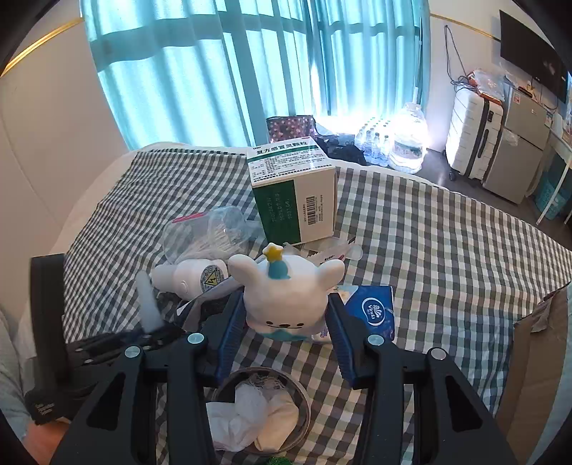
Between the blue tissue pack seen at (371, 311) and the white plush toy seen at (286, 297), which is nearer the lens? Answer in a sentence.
The white plush toy is closest.
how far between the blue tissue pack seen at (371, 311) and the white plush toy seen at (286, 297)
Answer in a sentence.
My estimate is 10.4 centimeters.
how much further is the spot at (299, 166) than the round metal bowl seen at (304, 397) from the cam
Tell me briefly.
4.9 centimeters more distance.
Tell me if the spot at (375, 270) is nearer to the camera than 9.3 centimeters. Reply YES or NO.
NO
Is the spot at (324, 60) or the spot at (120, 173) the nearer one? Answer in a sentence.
The spot at (120, 173) is the nearer one.
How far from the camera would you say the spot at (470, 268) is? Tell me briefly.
About 17.7 centimeters from the camera.
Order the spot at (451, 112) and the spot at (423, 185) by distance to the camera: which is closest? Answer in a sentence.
Pretty sure it's the spot at (423, 185).
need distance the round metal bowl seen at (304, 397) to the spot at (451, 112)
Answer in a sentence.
I'd say 181.2 centimeters.
